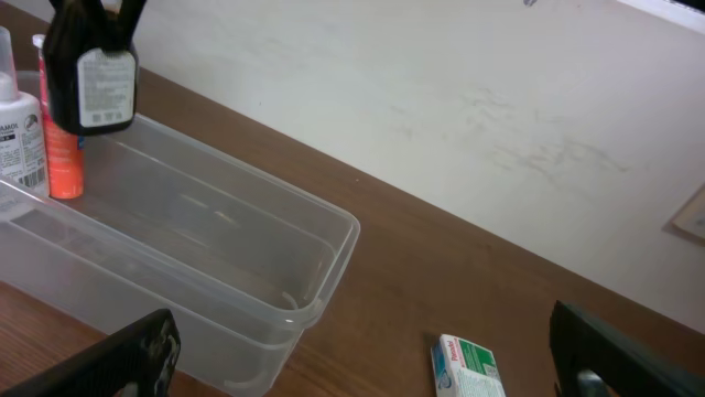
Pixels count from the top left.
In this photo, of point (149, 172) and point (253, 64), the more distant one is point (253, 64).
In this photo, of point (437, 304) and point (422, 86), the more distant one is point (422, 86).
In this photo, of point (310, 207) and point (567, 349), the more distant one is point (310, 207).
Point (307, 267) sits 32.2 cm from the camera.
Straight-line distance, point (437, 304) to point (307, 267): 17.0 cm.
The direct distance between point (310, 207) and point (422, 86) works out to 36.2 cm.
Measured in 3D, the distance from point (567, 349) to point (253, 64) is 65.0 cm.
